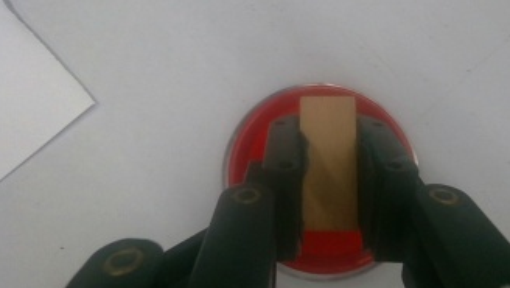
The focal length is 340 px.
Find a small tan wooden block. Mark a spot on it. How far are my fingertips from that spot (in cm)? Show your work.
Where the fingertips would meet: pixel (324, 153), depth ~ 11.2 cm
Small tan wooden block: pixel (327, 117), depth ~ 9.8 cm
Ahead = object depth - fingertip depth = 9.8 - 11.2 = -1.4 cm
Right of the fingertips ~ 0.0 cm
Down from the fingertips ~ -1.1 cm
Distance = sqrt(ahead**2 + right**2 + down**2) = sqrt((-1.4)**2 + 0.0**2 + (-1.1)**2) = 1.8 cm
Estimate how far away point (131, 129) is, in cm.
14.9
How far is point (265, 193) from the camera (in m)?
0.07
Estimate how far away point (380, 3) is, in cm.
17.8
